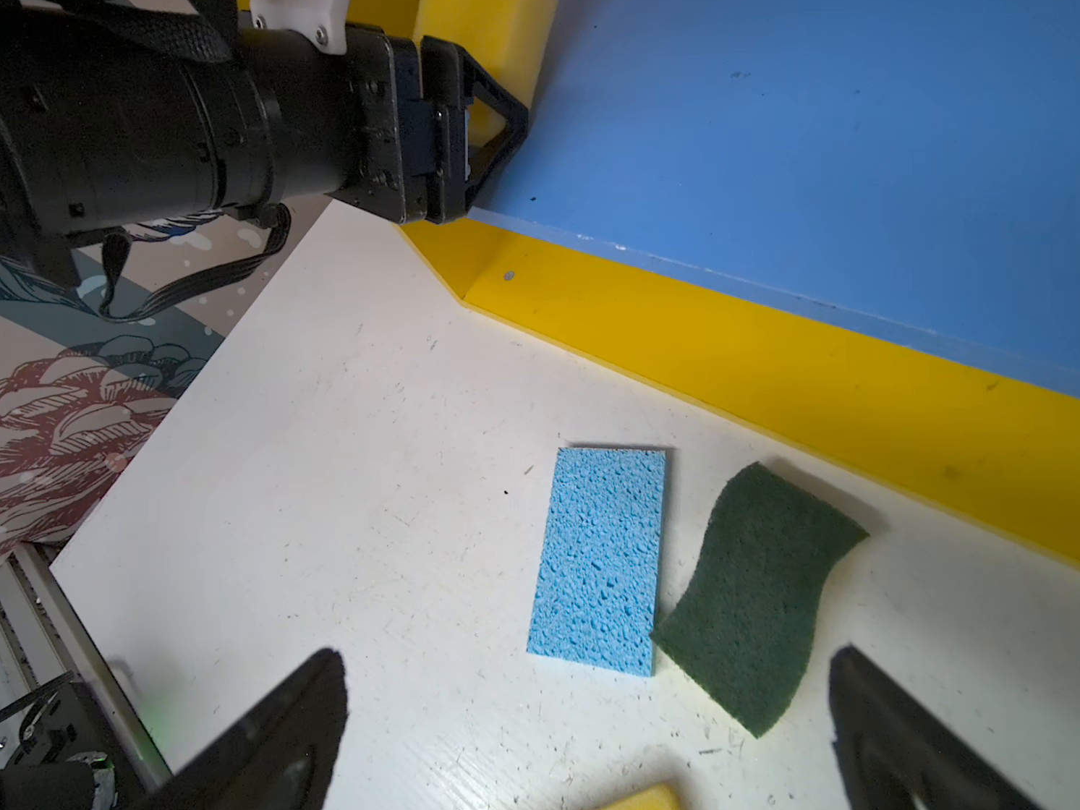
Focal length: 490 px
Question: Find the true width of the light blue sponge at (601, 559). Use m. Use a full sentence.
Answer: The real-world width of the light blue sponge at (601, 559) is close to 0.074 m.

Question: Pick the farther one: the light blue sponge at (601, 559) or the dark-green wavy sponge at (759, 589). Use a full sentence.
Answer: As for the light blue sponge at (601, 559) and the dark-green wavy sponge at (759, 589), the farther away is the light blue sponge.

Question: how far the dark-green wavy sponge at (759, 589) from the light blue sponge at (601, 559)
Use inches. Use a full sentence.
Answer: The Euclidean distance from the dark-green wavy sponge at (759, 589) to the light blue sponge at (601, 559) measures 3.6 in.

